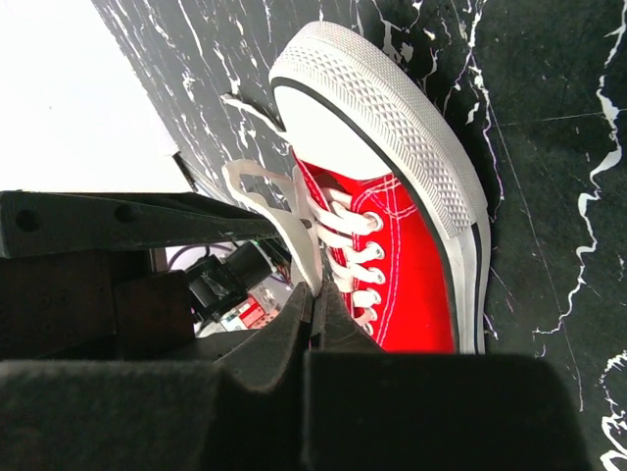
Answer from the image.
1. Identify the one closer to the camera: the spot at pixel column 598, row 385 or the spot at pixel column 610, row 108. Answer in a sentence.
The nearer one is the spot at pixel column 610, row 108.
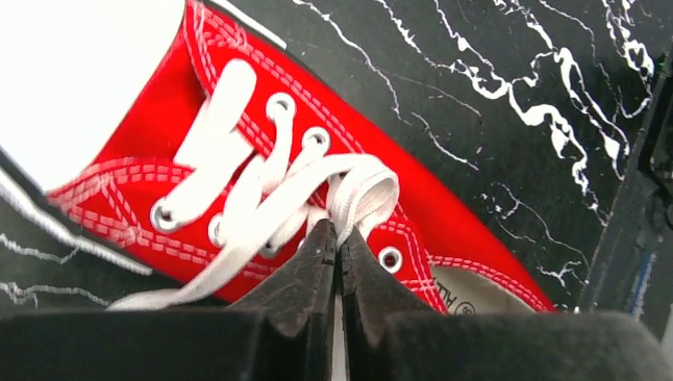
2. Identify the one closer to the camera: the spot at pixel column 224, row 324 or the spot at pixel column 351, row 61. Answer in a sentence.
The nearer one is the spot at pixel column 224, row 324.
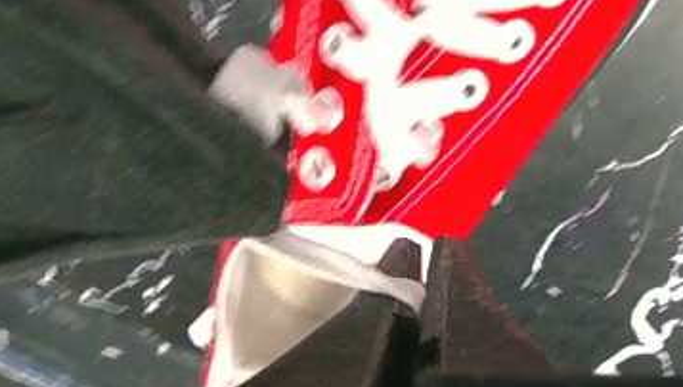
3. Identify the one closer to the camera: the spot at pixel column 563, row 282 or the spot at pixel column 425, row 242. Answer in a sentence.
The nearer one is the spot at pixel column 425, row 242.
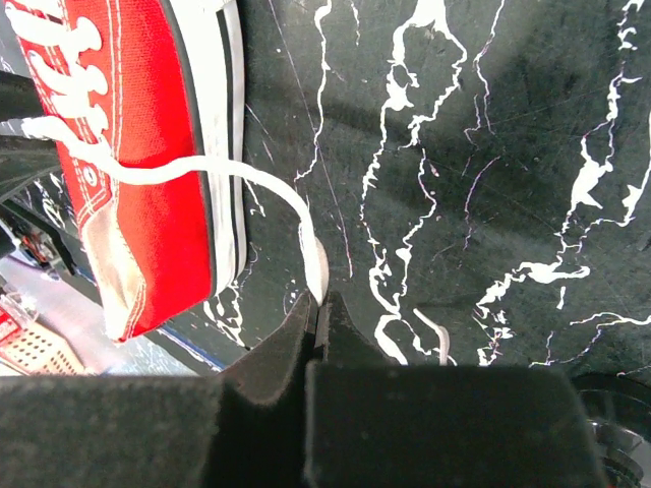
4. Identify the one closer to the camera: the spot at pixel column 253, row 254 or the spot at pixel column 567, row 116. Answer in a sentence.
The nearer one is the spot at pixel column 567, row 116.
